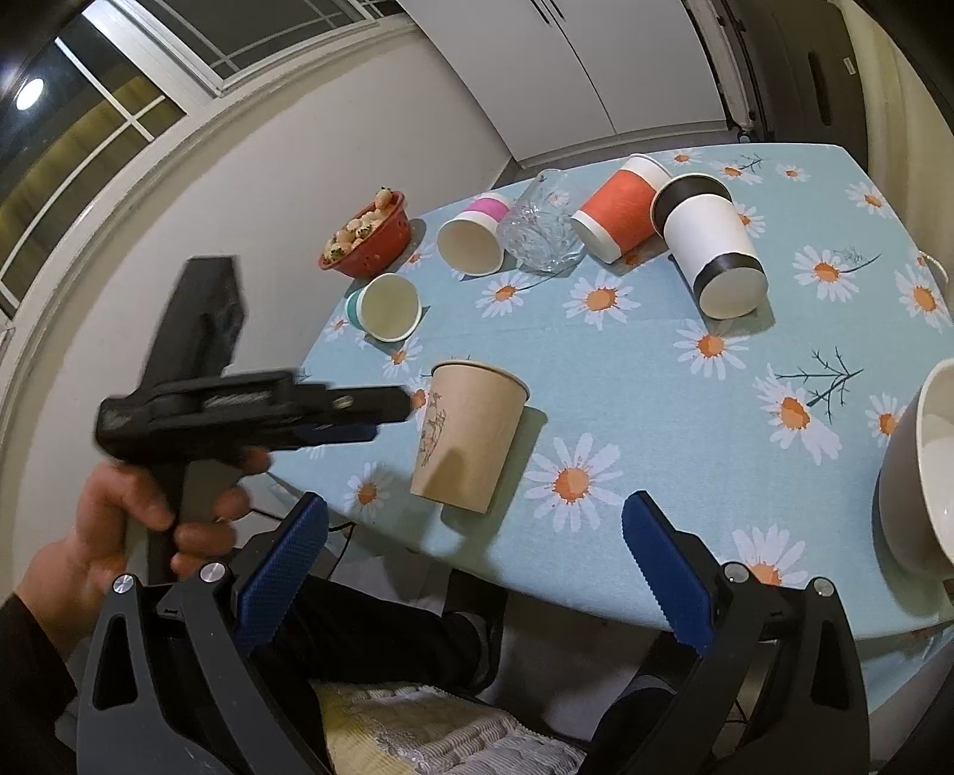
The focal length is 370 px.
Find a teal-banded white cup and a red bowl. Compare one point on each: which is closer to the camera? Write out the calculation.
Teal-banded white cup: at (386, 310), depth ≈ 39.0 cm
Red bowl: at (375, 254), depth ≈ 52.5 cm
Comparison: 39.0 < 52.5
Closer to the camera: teal-banded white cup
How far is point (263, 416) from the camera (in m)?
0.129
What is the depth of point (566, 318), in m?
0.297
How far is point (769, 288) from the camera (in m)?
0.198
